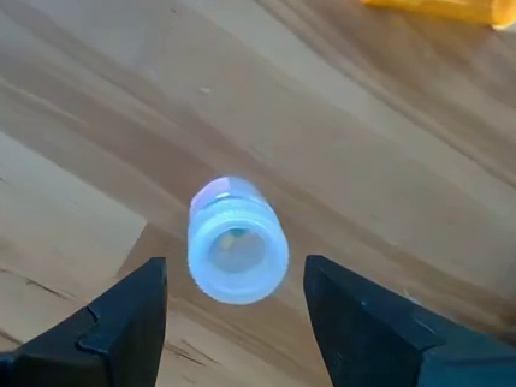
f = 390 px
- For the small yellow bottle @ x=505, y=7, give the up-or-down offset from the gripper's boresight in the wrist image. Give it in centimetres.
- up by 7.5 cm
- How much approach distance remains between the fingertips and the small yellow bottle @ x=505, y=7? Give it in centimetres.
- 7.9 cm
